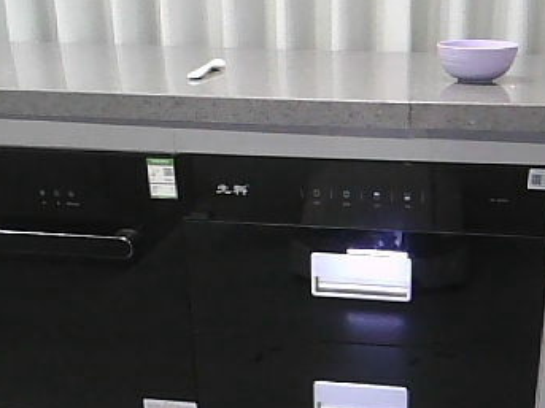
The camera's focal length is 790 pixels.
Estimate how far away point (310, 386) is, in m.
1.369
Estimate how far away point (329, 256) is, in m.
1.264
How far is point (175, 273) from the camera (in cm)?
131.5
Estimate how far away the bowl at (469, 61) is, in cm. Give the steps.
Real size ≈ 11.3 cm
Edges: (440, 61), (512, 61)
Size in the image = 512 - 440 = 72 px
Distance from the camera = focal length * real size / size in the image = 790 * 11.3 / 72 = 124.0 cm
